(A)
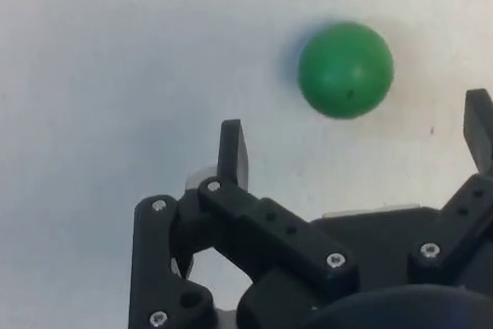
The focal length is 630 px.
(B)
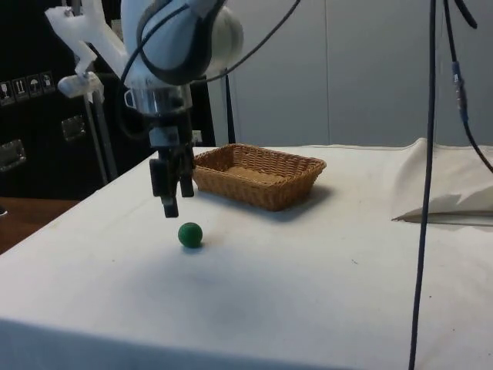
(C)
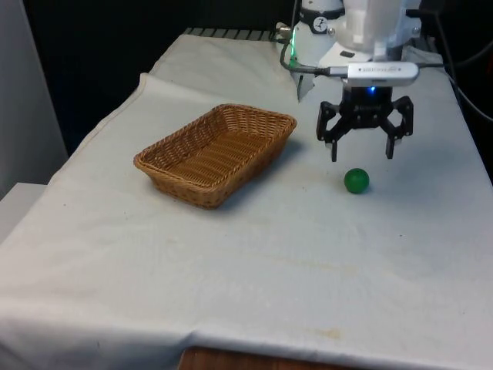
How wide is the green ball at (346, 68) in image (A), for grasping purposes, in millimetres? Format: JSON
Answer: {"result_mm": 44}
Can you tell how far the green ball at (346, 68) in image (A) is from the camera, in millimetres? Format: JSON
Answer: {"result_mm": 277}
